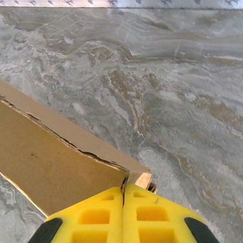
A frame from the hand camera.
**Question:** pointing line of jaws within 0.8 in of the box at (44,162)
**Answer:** No

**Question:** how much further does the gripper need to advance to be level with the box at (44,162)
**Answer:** 24 mm or so.

